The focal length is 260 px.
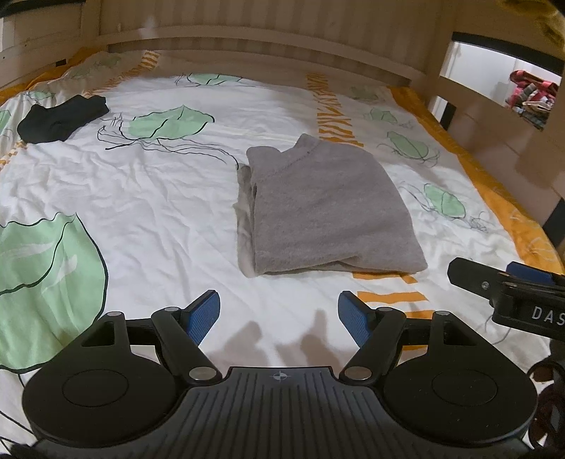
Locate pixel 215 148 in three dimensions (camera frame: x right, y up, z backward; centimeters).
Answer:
(-12.2, 16.6, -46.5)

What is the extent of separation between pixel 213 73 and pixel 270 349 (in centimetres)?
106.3

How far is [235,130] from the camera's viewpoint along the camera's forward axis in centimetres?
54.6

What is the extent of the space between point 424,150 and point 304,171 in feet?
1.654

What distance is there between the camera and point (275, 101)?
0.729 metres

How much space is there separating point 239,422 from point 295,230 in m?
0.241

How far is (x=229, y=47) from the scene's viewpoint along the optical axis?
1058mm

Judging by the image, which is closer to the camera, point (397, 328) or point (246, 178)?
point (397, 328)

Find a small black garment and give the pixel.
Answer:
(62, 118)

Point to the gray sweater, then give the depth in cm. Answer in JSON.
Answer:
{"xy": [325, 208], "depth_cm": 30.2}

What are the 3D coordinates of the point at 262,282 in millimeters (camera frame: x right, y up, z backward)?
(-17, -47, -263)

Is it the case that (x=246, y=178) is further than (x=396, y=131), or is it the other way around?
(x=396, y=131)

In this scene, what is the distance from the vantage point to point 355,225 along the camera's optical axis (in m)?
0.292

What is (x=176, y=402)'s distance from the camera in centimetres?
4.9

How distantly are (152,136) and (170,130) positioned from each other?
0.043 metres

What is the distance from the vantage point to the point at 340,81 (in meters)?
1.053

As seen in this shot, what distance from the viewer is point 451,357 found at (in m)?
0.059

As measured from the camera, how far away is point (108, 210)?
0.305 meters

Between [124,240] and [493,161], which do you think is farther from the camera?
[493,161]
